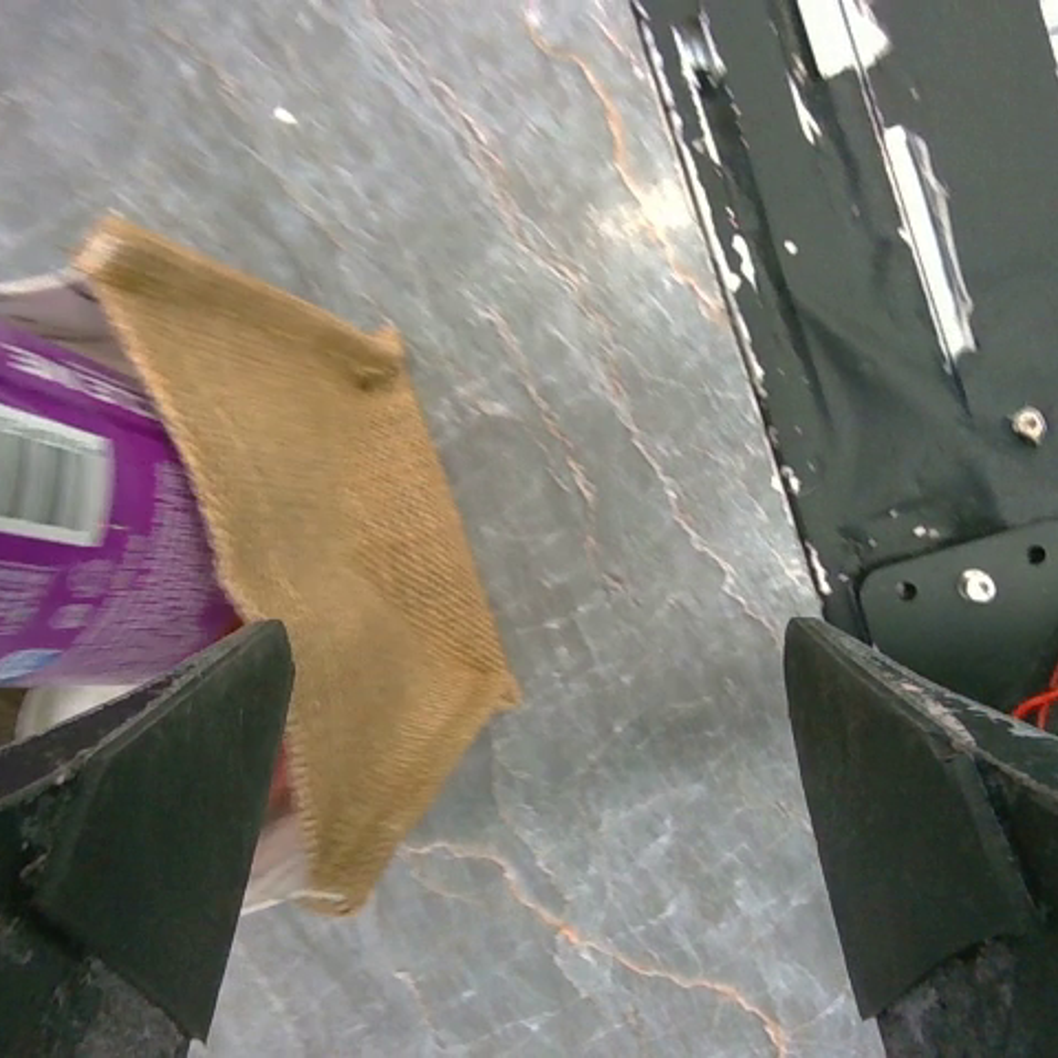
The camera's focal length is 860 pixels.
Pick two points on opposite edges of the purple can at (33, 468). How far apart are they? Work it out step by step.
Real span ≈ 6.3 cm
Opposite edges: (33, 333), (33, 684)
Apparent span = 684 − 333 = 351 px
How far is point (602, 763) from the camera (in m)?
0.306
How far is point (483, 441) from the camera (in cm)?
30.2
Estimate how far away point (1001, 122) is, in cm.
26.2
